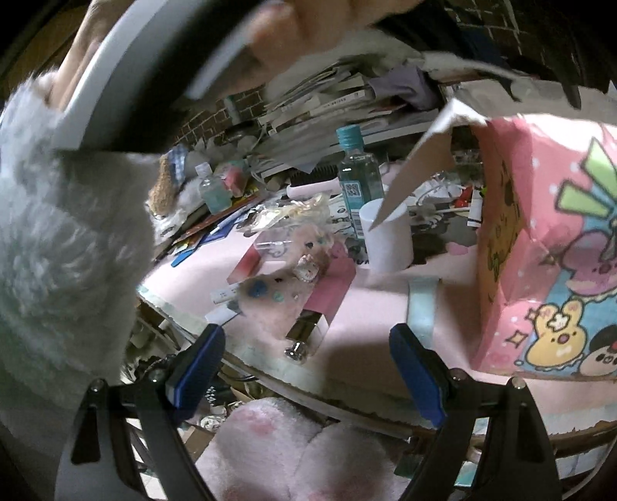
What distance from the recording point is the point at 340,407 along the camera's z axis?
0.391 ft

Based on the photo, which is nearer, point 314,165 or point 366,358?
point 366,358

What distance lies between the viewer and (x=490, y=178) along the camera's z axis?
12.9 centimetres

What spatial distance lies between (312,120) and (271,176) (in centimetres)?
14.5

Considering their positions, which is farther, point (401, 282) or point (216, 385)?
point (216, 385)

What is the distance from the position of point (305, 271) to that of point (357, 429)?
0.221 m

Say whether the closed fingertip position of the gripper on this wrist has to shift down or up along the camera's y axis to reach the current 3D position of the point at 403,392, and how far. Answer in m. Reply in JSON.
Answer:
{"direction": "down", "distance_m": 0.039}

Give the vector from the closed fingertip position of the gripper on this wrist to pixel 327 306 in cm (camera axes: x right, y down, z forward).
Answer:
(1.2, -0.4, 3.4)

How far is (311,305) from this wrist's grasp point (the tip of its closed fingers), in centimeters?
3.8

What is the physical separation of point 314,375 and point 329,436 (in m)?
0.185

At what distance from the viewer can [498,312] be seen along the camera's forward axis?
7.3 centimetres

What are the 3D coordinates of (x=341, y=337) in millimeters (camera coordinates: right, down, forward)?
(24, 53, 158)

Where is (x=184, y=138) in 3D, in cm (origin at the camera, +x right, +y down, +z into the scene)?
(-63.0, -62.9, 97.1)

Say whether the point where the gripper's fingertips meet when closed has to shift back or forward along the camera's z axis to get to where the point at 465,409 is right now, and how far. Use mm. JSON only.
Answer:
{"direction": "back", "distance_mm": 77}

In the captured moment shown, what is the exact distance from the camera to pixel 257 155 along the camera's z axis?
48.7 centimetres

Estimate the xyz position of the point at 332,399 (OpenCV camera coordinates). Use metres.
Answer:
(0.015, 0.083, 0.124)

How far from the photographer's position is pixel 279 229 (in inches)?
9.65

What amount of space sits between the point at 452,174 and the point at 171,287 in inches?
16.87

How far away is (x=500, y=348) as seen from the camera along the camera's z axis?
7.6cm

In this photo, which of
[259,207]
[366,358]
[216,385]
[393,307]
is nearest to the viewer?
[366,358]

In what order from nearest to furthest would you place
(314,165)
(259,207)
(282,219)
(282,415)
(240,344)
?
(240,344)
(282,219)
(282,415)
(314,165)
(259,207)

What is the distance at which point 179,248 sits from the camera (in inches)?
15.40

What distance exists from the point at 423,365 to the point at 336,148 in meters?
0.333

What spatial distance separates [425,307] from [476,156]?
0.950 feet

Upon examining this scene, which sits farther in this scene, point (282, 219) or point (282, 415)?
point (282, 415)

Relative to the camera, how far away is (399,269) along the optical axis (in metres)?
0.186

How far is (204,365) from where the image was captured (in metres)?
0.084
